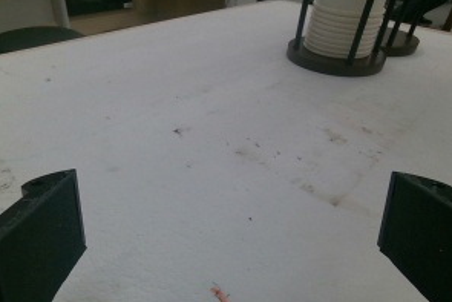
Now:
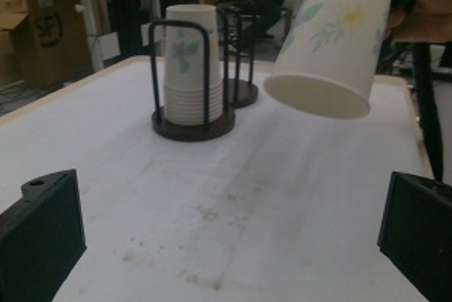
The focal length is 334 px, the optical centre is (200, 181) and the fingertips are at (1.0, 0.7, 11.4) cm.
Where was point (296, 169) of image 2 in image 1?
out of view
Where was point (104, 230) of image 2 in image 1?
[221, 125]
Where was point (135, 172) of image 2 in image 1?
[261, 86]
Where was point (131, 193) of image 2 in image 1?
[253, 102]
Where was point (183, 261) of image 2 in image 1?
[300, 170]
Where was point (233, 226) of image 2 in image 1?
[364, 155]
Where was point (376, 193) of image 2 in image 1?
out of view
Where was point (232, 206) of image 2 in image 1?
[366, 138]
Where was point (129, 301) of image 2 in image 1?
[235, 187]
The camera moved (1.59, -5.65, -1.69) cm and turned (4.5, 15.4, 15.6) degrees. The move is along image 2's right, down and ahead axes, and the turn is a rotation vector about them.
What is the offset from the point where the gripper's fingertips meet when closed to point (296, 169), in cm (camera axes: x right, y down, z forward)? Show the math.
Same point in image 1: out of view, so can't triangulate
Estimated depth: about 33.8 cm
Right of the camera = (x - centre x) * depth / focal length = (296 - 200) * 33.8 / 334 = 9.7 cm
Down from the camera = (y - centre y) * depth / focal length = (169 - 181) * 33.8 / 334 = -1.2 cm
From the fingertips = (right, down, depth) - fingertips = (9.7, -1.2, 33.8) - (1.0, 0.7, 11.4) = (8.7, -1.9, 22.4) cm
Between the fingers? no
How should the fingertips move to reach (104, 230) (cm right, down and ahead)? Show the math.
Same point in image 1: (221, 125)
Lens distortion: small
Corrected for the turn = (221, 125) rotated by (-4.5, -15.4, -15.6) degrees = (119, 159)
Disparity in y = 159 - 230 = -71 px
Pixels from centre = 159 - 181 = -22 px
Depth = (focal length * move down - pixels from centre * move ahead) / disparity = (334 * (-5.65) - (-22) * (-1.69)) / (-71) = (-1887.1 - 37.18) / (-71) = -1924.28 / (-71) = 27.1 cm
Right of the camera = (x - centre x) * depth / focal length = (104 - 200) * 27.1 / 334 = -7.8 cm
Down from the camera = (y - centre y) * depth / focal length = (230 - 181) * 27.1 / 334 = 4.0 cm
From the fingertips = (right, down, depth) - fingertips = (-7.8, 4.0, 27.1) - (1.0, 0.7, 11.4) = (-8.8, 3.3, 15.7) cm
Between the fingers? no
